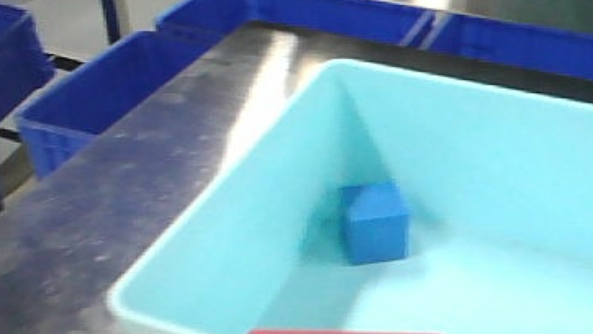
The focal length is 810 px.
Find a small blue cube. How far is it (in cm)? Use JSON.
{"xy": [374, 218], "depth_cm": 45.9}
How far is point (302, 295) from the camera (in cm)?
45.6
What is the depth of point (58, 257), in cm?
48.6
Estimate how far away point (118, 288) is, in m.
0.32
